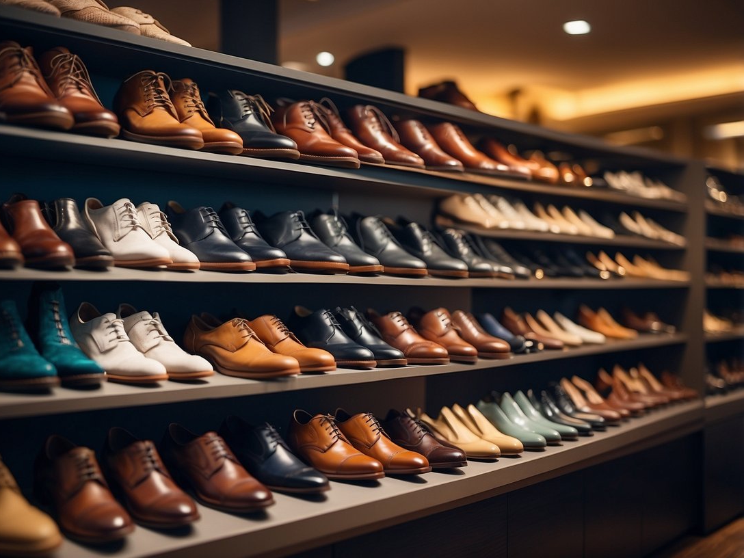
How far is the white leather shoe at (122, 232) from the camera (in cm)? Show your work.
Edges: (86, 199), (172, 263)
Physical span parallel to the image plane ≈ 28.7 cm
Span in the image = √((172 − 86)² + (263 − 199)²) = 107 px
Focal length ≈ 720 px
Distance from the camera = focal length × physical span / span in the image = 720 × 28.7 / 107 = 193.1 cm
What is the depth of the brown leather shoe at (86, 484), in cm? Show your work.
Edges: (51, 435), (111, 544)
Physical span parallel to the image plane ≈ 29.2 cm
Span in the image = √((111 − 51)² + (544 − 435)²) = 124 px
Distance from the camera = focal length × physical span / span in the image = 720 × 29.2 / 124 = 169.5 cm
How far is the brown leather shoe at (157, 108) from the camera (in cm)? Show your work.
Edges: (121, 132), (201, 132)
Physical span parallel to the image plane ≈ 22.1 cm
Span in the image = 201 − 121 = 80 px
Distance from the camera = focal length × physical span / span in the image = 720 × 22.1 / 80 = 198.9 cm
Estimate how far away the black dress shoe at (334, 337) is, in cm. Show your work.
Edges: (296, 306), (361, 368)
Physical span parallel to the image plane ≈ 29.0 cm
Span in the image = √((361 − 296)² + (368 − 306)²) = 90 px
Distance from the camera = focal length × physical span / span in the image = 720 × 29.0 / 90 = 232.0 cm
